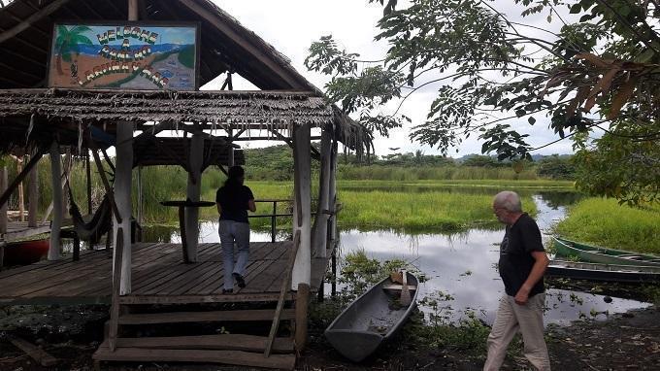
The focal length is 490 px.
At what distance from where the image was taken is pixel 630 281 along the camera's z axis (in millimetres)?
9469

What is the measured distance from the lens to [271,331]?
5273mm

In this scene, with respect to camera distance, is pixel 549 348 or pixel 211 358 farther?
pixel 549 348

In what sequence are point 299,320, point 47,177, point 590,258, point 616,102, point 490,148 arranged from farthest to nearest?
point 47,177 > point 590,258 > point 299,320 > point 490,148 > point 616,102

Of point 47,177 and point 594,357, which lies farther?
point 47,177

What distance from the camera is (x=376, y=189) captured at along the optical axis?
3306 centimetres

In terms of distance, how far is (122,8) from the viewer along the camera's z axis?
607 centimetres

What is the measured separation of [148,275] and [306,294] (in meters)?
2.41

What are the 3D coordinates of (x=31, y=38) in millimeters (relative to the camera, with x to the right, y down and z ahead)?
(-3574, -1761, 5914)

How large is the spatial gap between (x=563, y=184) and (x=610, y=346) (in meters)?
43.5

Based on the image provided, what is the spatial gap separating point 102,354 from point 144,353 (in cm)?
42

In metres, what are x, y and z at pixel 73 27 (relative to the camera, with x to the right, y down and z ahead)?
(-2.90, -1.78, 5.59)

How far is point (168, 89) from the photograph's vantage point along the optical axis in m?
5.51

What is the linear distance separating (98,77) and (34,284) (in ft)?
9.04

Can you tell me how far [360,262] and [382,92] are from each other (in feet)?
24.0

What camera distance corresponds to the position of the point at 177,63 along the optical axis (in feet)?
18.4

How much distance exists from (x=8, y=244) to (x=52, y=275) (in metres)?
3.98

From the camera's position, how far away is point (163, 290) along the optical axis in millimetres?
5648

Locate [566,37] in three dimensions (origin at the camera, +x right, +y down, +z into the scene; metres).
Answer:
(2.46, -1.54, 5.13)

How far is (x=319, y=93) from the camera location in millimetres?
5625

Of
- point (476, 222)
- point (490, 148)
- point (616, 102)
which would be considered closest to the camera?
point (616, 102)

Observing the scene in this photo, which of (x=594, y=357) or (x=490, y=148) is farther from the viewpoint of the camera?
(x=594, y=357)

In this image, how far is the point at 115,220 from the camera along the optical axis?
5469 millimetres
